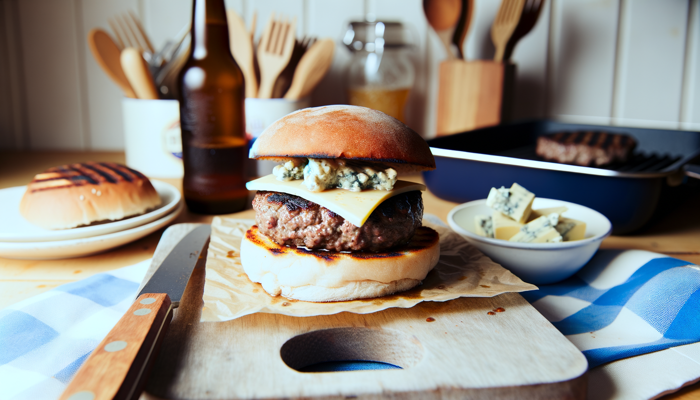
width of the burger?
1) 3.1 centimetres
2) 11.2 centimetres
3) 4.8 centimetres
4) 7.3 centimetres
2

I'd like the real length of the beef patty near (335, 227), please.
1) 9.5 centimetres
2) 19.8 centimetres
1

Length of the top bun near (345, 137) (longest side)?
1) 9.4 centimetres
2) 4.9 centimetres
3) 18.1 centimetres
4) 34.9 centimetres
1

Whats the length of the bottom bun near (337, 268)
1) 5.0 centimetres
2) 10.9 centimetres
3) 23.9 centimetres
2

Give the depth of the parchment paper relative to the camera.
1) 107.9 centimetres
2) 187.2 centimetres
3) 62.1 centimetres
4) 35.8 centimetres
4

